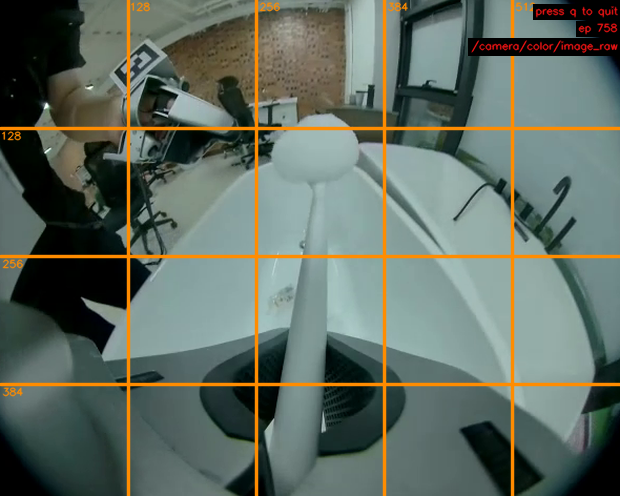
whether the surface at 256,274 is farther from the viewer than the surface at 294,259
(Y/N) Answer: N
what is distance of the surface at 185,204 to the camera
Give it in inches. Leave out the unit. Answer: 69.2
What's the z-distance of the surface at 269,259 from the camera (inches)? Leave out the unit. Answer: 36.5
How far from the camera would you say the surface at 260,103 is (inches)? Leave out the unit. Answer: 82.5
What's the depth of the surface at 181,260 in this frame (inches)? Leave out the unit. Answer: 14.7
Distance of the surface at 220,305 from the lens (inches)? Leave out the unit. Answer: 21.1
